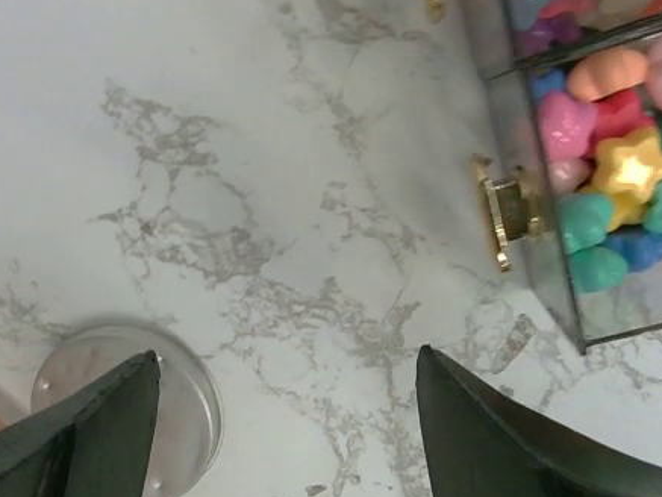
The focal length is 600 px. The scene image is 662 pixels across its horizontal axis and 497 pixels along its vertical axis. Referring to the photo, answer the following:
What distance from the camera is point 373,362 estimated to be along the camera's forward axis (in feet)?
0.796

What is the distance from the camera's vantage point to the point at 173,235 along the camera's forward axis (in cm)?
24.0

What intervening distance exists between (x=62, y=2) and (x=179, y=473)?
19.7cm

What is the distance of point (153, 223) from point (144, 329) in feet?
0.151

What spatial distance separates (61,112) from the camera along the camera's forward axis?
0.235 metres

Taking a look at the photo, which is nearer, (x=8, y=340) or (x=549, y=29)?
(x=549, y=29)

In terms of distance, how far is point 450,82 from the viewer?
8.62 inches

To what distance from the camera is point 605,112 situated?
0.197 meters

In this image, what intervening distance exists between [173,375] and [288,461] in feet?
0.211

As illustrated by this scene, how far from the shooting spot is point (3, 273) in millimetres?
251

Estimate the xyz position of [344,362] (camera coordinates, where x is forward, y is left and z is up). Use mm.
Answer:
(244, -5, -47)

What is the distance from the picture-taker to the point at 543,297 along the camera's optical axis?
0.710 feet

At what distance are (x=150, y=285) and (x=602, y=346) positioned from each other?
7.15 inches

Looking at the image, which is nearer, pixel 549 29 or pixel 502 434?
pixel 502 434

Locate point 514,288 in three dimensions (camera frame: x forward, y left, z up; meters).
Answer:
(0.231, -0.070, -0.016)

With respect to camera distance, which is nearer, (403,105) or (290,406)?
(403,105)

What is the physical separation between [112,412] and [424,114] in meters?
0.158

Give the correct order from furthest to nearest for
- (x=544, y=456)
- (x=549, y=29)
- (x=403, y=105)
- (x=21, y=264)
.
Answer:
(x=21, y=264) → (x=403, y=105) → (x=549, y=29) → (x=544, y=456)

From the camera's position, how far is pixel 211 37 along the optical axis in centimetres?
22.4

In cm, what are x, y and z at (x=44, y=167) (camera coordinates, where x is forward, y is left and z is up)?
(24.0, 11.8, 3.4)

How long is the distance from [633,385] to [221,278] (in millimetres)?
167

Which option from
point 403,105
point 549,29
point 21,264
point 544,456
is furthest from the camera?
point 21,264

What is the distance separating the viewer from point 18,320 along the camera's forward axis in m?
0.255
